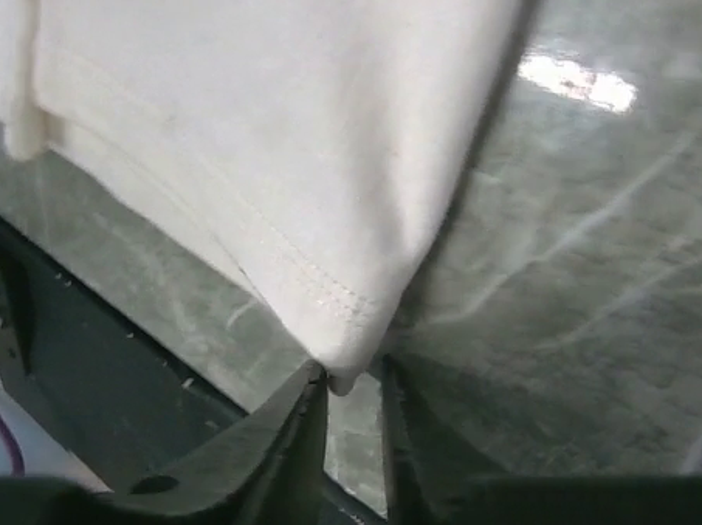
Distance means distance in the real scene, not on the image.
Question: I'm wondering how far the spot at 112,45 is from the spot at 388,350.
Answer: Roughly 0.106 metres

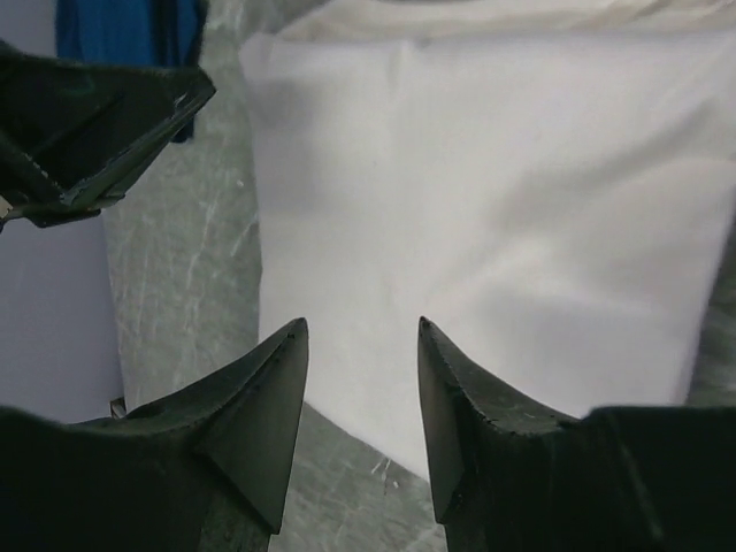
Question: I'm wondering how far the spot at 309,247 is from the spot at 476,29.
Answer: Roughly 0.164 metres

